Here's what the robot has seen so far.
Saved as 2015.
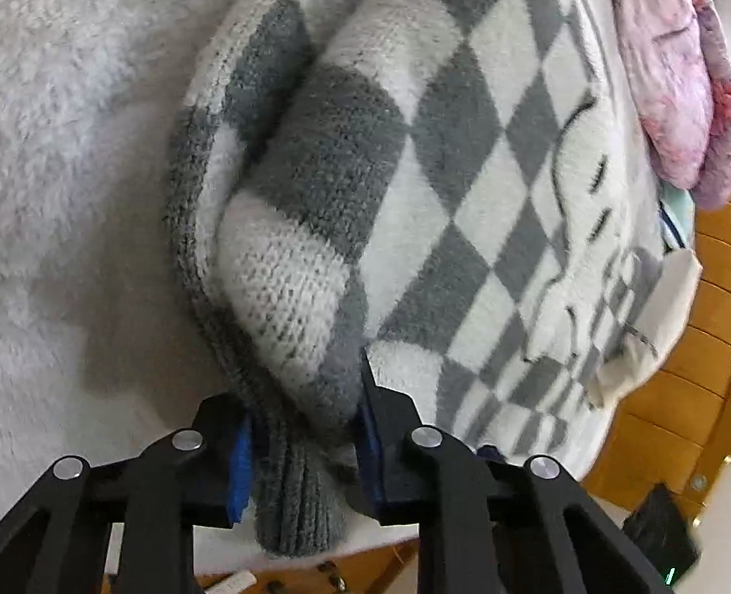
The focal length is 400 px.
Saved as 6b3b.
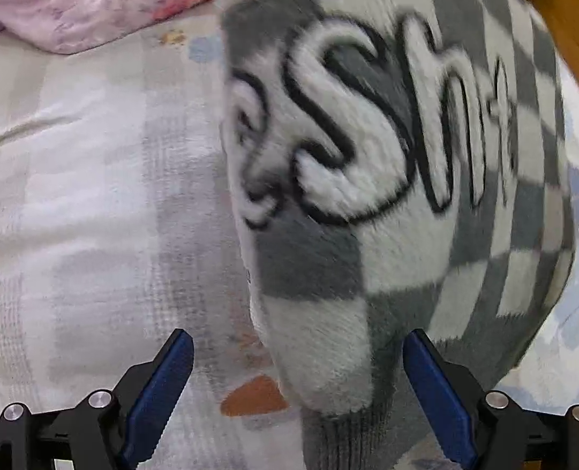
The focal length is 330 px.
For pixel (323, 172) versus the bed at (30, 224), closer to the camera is pixel (323, 172).
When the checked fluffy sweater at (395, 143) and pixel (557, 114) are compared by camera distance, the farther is pixel (557, 114).
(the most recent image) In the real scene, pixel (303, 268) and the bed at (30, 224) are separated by 351 mm, point to point.
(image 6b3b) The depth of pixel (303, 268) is 110 mm.
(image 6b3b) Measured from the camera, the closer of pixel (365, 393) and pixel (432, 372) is pixel (432, 372).
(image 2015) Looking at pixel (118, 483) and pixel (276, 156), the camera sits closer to pixel (118, 483).
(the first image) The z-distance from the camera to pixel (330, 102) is 92 mm.
